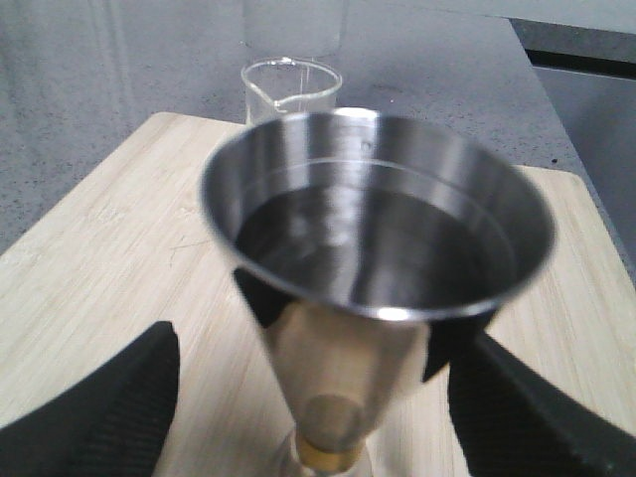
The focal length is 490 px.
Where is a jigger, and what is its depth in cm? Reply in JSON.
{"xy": [376, 234], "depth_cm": 9.7}
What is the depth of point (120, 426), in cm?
8.2
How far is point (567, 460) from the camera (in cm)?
6.8
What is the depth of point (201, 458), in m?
0.152
